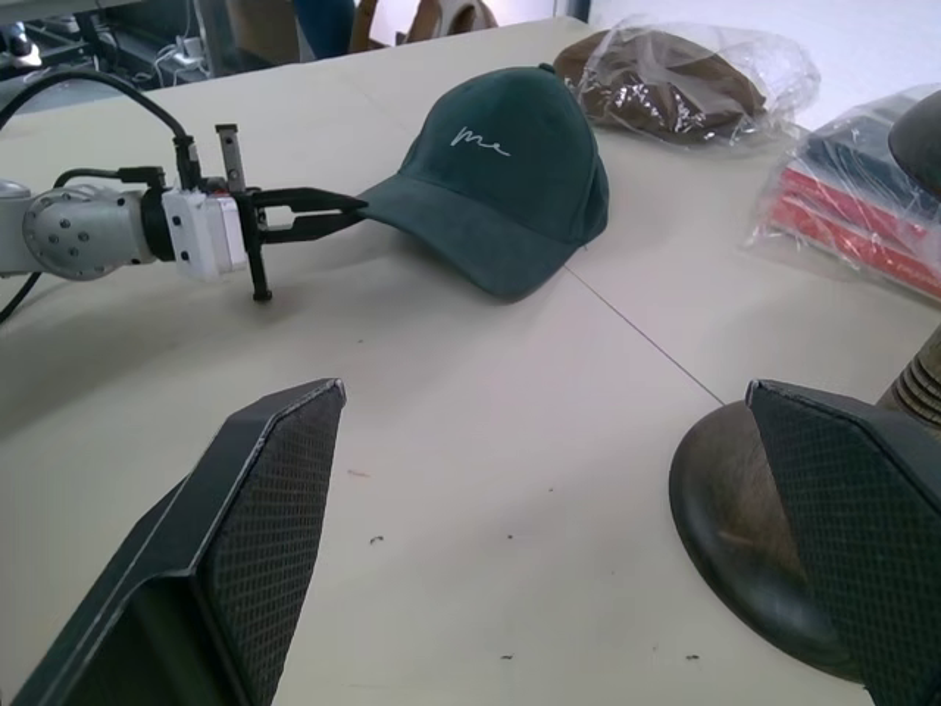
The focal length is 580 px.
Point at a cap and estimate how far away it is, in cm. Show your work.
Location: (502, 180)
Edge pixels: (428, 117), (583, 243)
Apparent size = √((583 - 428)² + (243 - 117)²) = 200 px
Real size ≈ 16.0 cm
Depth = focal length · real size / apparent size = 580 · 16.0 / 200 = 46.4 cm
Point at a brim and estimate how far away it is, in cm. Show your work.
Location: (497, 253)
Edge pixels: (363, 194), (550, 277)
Apparent size = √((550 - 363)² + (277 - 194)²) = 205 px
Real size ≈ 15.2 cm
Depth = focal length · real size / apparent size = 580 · 15.2 / 205 = 43.0 cm
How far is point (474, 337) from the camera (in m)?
0.40
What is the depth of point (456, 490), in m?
0.32
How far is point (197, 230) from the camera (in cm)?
33.0
